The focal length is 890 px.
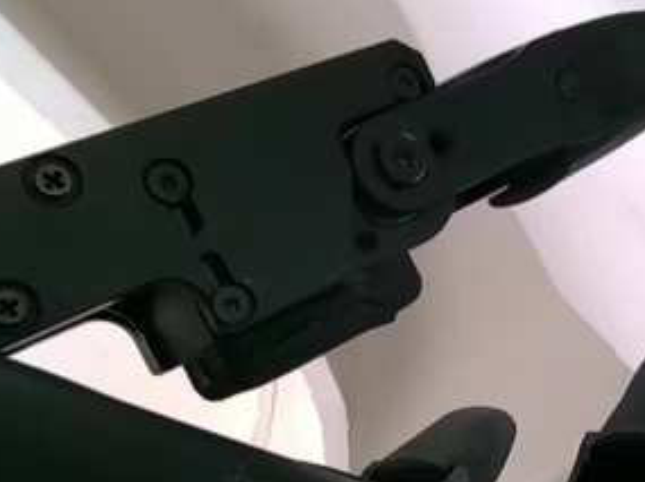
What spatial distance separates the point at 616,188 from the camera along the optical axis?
1.633ft

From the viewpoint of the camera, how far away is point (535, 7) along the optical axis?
429 mm

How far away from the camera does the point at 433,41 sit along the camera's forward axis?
70.7cm

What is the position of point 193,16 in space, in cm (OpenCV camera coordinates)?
(-13.5, -24.1, 103.4)

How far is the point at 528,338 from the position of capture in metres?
1.317

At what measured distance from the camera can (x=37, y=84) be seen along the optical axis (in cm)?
80.7

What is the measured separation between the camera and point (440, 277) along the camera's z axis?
123.4 centimetres

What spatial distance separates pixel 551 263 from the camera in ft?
2.951

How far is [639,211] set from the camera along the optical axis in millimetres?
489

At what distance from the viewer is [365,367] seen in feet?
4.167
